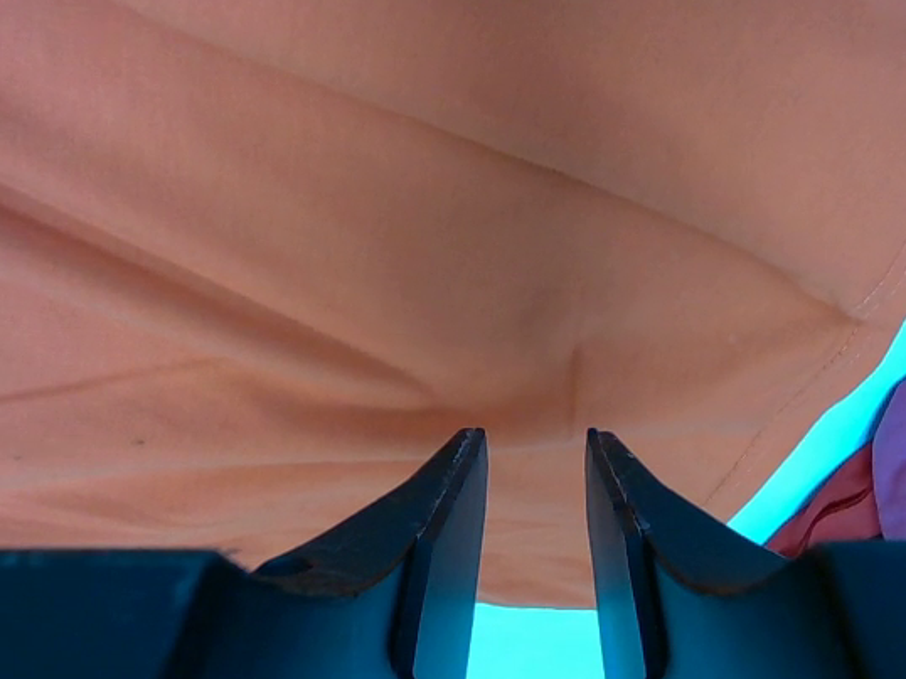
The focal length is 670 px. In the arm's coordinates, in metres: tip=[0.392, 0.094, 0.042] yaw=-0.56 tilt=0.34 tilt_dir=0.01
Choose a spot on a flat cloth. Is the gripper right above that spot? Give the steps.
Flat cloth: at (507, 201)
Where the gripper would land: (493, 340)
Offset right in the image ≈ 0.006 m
Offset up in the image ≈ 0.040 m
Image right, in the arm's axes = (cos(yaw), sin(yaw)) = (cos(-0.56), sin(-0.56)) = (0.847, -0.531)
Image up, in the arm's axes = (-sin(yaw), cos(yaw)) = (0.531, 0.847)
Move = offset right × image right + offset up × image up = 0.006 × (0.847, -0.531) + 0.040 × (0.531, 0.847) = (0.026, 0.031) m
New position = tip + move = (0.392, 0.094) + (0.026, 0.031) = (0.418, 0.125) m
Length of the move = √(0.026² + 0.031²) = 0.040 m
Lined up (within 0.02 m)? 0.040 ≥ 0.02, so no
